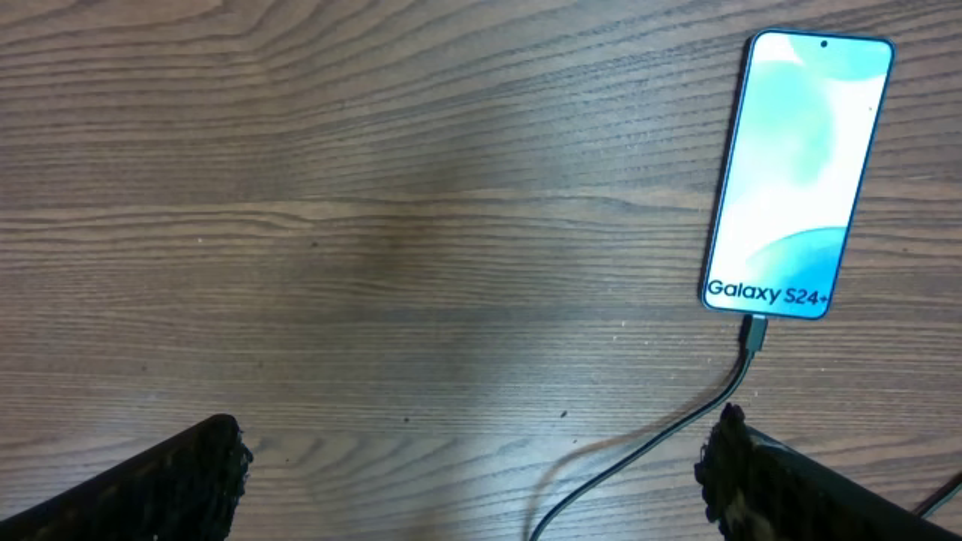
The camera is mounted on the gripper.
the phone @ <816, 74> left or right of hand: right
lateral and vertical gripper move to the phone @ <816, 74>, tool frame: right 182 mm, up 53 mm
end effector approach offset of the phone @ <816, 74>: 214 mm
